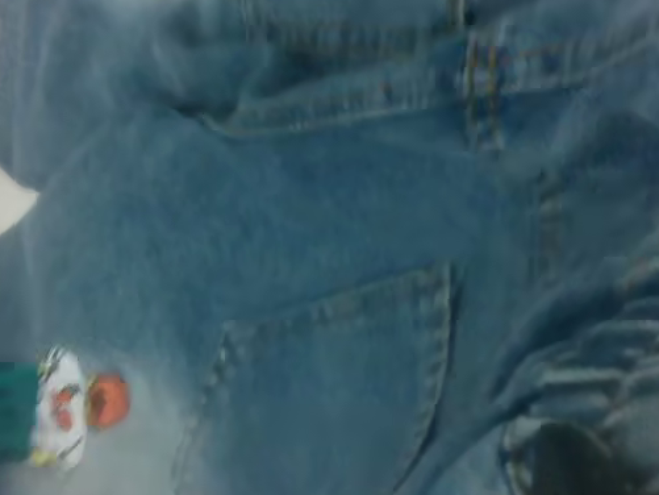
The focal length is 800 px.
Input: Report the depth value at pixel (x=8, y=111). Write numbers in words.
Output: Forty-six centimetres
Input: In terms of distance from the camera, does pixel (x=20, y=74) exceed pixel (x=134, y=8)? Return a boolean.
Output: True
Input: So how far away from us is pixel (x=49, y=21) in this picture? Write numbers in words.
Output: Forty-one centimetres
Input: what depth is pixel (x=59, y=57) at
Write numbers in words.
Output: Forty-one centimetres
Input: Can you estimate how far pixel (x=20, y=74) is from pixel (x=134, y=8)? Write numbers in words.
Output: Eleven centimetres
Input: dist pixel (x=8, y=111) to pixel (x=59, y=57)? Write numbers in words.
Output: Seven centimetres
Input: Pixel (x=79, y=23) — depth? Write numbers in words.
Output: Forty centimetres
